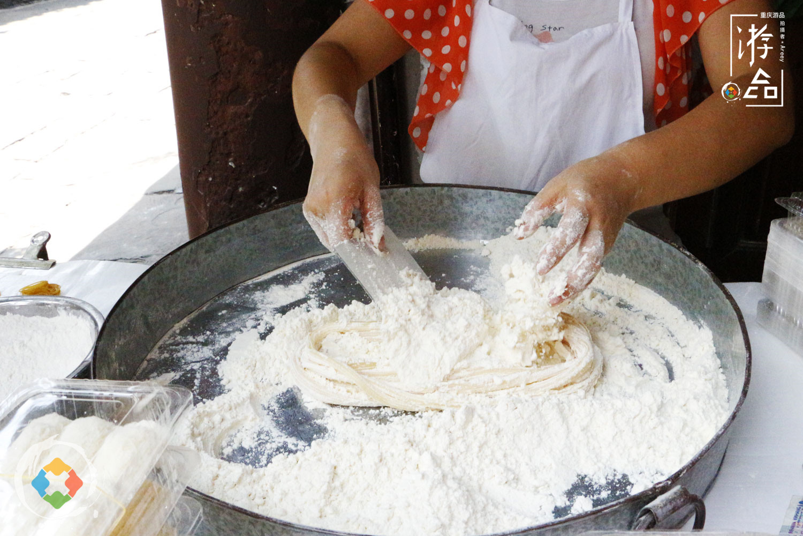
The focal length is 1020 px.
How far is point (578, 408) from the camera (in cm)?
84.6
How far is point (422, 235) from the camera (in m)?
1.135
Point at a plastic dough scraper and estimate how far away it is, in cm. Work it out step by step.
Location: (378, 263)
Edges: (335, 252), (428, 277)
Apparent size = sqrt((428 - 335)**2 + (277 - 252)**2) = 96 px
Real size ~ 9.0 cm
Distance from the camera = focal length * real size / apparent size = 1020 * 9.0 / 96 = 95.6 cm
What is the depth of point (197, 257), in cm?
103.4
